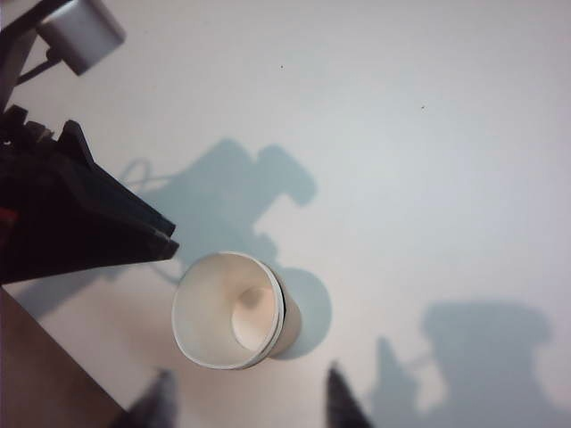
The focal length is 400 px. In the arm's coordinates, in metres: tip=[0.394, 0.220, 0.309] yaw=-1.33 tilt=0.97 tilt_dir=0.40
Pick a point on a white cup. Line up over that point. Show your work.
White cup: pixel (236, 316)
Going straight down, the gripper lands at: (354, 381)
Error right in the image: about -0.107 m
Error up in the image: about 0.054 m
Image right, in the arm's axes = (cos(yaw), sin(yaw)) = (cos(-1.33), sin(-1.33)) = (0.238, -0.971)
Image up, in the arm's axes = (-sin(yaw), cos(yaw)) = (0.971, 0.238)
Move = error right * image right + error up * image up = -0.107 * (0.238, -0.971) + 0.054 * (0.971, 0.238) = (0.027, 0.117) m
Target = tip + move = (0.394, 0.220) + (0.027, 0.117) = (0.421, 0.337) m
Distance to move = sqrt(0.027^2 + 0.117^2) = 0.120 m
Lined up before moving (within 0.02 m)? 0.120 >= 0.02, so no
